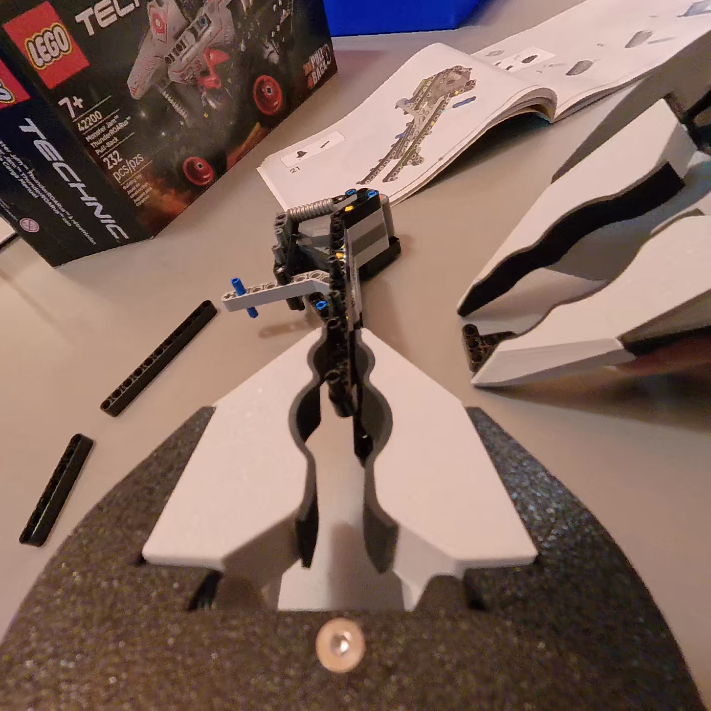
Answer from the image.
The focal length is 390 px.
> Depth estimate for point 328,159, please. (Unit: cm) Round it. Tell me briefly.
Relative to the camera, point 328,159 sits at a depth of 32 cm.
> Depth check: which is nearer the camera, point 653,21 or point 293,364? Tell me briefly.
Of point 293,364 and point 653,21, the one nearer the lens is point 293,364.
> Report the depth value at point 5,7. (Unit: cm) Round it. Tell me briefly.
Looking through the camera, point 5,7 is about 21 cm away.
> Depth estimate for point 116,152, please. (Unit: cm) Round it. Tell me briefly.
In this image, the depth of point 116,152 is roughly 27 cm.
